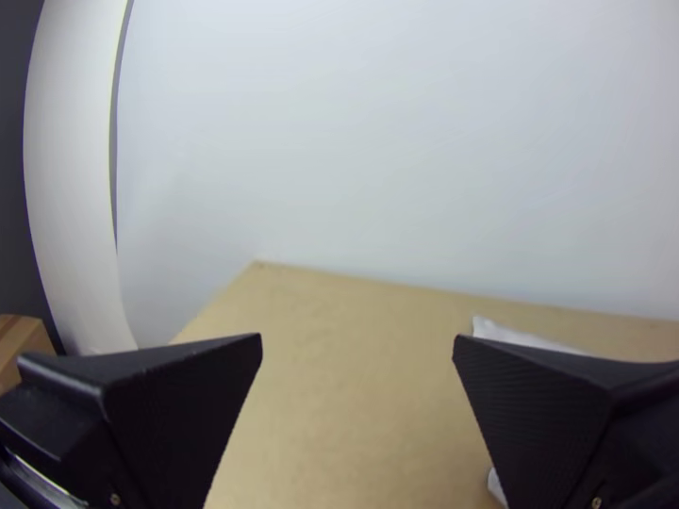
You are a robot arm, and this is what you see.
**What's the depth of the surface at (605, 193) in this frame (cm)? A rough figure will do. Reply in plain English.**
The surface at (605, 193) lies at roughly 48 cm from the camera.

**What's the depth of the surface at (202, 408) in this frame (cm)? A rough figure will do. Reply in plain English.**
The surface at (202, 408) lies at roughly 7 cm from the camera.

**What's the depth of the surface at (454, 30) in this frame (cm)? A rough figure will do. Reply in plain English.**
The surface at (454, 30) lies at roughly 44 cm from the camera.

**What's the depth of the surface at (94, 119) in this frame (cm)? A rough figure will do. Reply in plain English.**
The surface at (94, 119) lies at roughly 59 cm from the camera.

**What's the depth of the surface at (351, 381) in this frame (cm)? A rough figure will do. Reply in plain English.**
The surface at (351, 381) lies at roughly 34 cm from the camera.

**What's the depth of the surface at (443, 109) in this frame (cm)? A rough figure will do. Reply in plain English.**
The surface at (443, 109) lies at roughly 49 cm from the camera.

